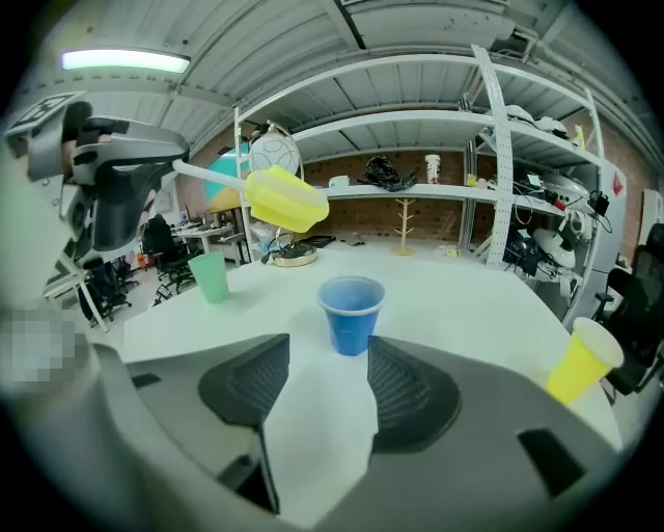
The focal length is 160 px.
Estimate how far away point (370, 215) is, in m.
1.598
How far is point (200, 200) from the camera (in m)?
2.996
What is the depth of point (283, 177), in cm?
15.0
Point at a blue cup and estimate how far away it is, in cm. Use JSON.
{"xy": [351, 301], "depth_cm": 18.8}
